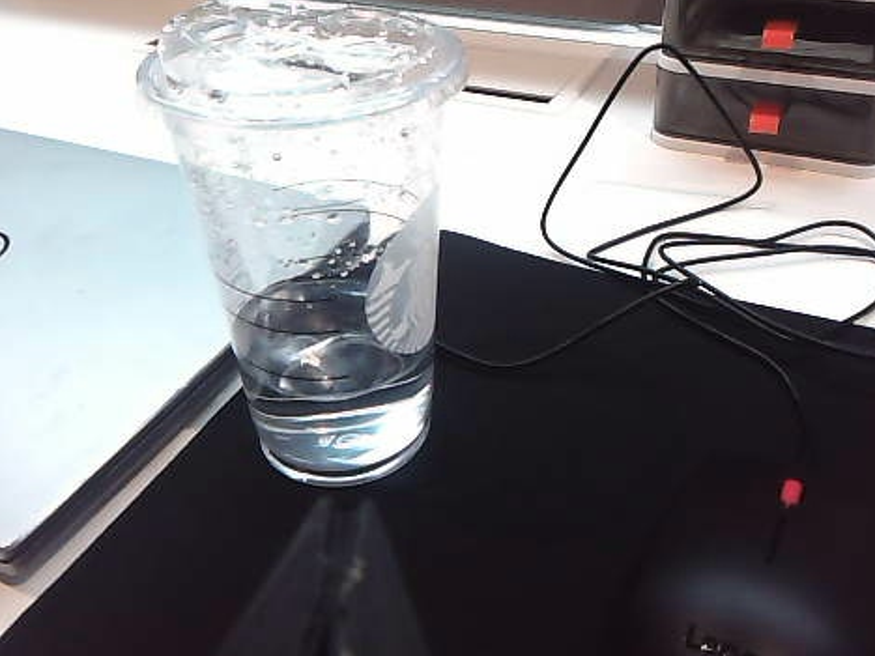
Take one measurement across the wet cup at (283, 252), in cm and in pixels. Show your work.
Actual size ≈ 14.9 cm
Edges: (263, 450), (308, 9)
Apparent size = √((308 - 263)² + (450 - 9)²) = 443 px
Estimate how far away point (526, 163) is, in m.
0.510
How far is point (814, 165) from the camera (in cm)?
48.3
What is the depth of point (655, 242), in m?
0.427
